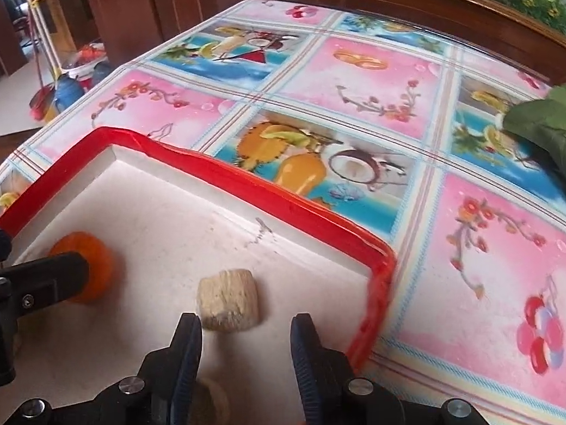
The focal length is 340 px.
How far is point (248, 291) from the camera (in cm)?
13.7
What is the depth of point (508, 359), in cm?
11.8
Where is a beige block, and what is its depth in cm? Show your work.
Position in the image: (229, 300)
Endpoints: (224, 270), (233, 333)
Apparent size = √((233 - 224)² + (333 - 270)²) = 64 px
Real size ≈ 2.7 cm
Distance from the camera = focal length · real size / apparent size = 340 · 2.7 / 64 = 14.3 cm
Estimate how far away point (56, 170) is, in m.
0.188
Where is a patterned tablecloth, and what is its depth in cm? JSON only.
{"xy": [490, 254], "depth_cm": 15.2}
